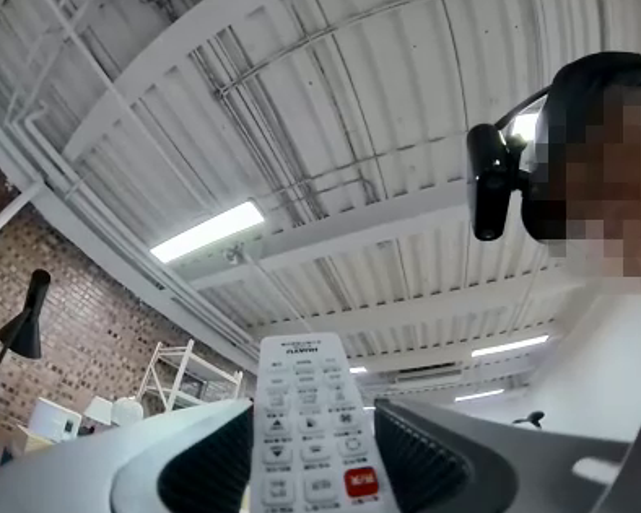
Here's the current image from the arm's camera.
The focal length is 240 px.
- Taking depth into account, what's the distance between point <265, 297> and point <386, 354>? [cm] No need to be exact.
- It's about 268 centimeters.
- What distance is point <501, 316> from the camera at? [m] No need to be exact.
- Maybe 3.48 meters.
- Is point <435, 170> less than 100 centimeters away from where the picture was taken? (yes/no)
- no
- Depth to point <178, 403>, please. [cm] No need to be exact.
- I'd estimate 233 centimeters.
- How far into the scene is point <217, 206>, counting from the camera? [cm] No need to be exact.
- Point <217, 206> sits about 233 centimeters away.
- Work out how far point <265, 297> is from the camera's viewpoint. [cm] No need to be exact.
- Looks like 334 centimeters.
